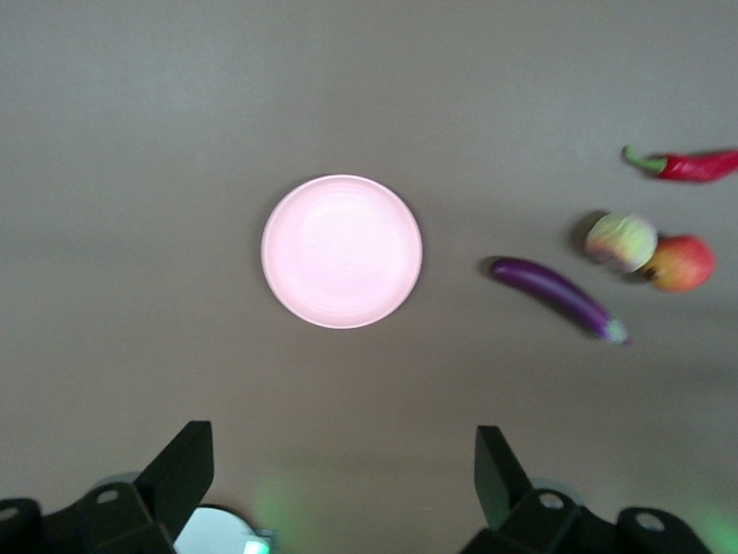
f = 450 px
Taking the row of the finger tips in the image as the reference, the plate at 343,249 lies above it.
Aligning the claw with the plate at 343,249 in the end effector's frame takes 29 mm left and 67 mm up.
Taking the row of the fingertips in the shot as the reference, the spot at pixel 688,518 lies below it.
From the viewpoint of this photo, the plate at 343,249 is 578 mm away.
